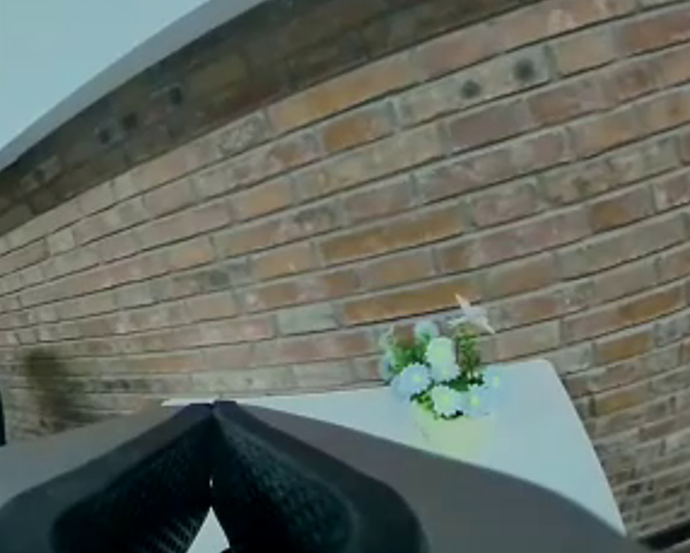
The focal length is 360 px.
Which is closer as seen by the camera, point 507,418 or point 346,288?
point 507,418

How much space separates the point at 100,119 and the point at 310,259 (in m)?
0.51

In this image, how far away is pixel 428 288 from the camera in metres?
0.64

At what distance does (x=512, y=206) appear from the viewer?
575 mm

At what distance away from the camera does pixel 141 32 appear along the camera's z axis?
1.255 ft

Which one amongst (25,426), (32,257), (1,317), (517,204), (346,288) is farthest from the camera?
(25,426)

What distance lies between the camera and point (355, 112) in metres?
0.54

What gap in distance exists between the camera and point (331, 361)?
2.322 feet

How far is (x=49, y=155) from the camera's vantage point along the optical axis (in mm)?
614

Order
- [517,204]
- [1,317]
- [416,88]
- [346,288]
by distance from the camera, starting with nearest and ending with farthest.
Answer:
[416,88]
[517,204]
[346,288]
[1,317]

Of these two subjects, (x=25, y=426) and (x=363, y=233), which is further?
(x=25, y=426)

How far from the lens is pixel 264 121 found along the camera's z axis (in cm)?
55.9

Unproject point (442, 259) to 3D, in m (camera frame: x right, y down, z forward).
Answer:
(0.157, -0.025, 0.616)

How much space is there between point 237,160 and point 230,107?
93 millimetres

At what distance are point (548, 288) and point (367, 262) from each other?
301mm

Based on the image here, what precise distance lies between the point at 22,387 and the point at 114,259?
0.81 metres

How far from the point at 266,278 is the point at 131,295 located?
1.101 ft

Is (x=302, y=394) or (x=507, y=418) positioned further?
(x=302, y=394)

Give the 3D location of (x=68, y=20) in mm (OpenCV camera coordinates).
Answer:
(-403, -405, 370)

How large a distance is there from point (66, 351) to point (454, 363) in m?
0.98

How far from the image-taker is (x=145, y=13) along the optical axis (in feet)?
1.22

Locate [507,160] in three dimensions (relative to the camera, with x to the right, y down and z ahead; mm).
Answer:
(251, -164, 550)

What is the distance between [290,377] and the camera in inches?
28.98
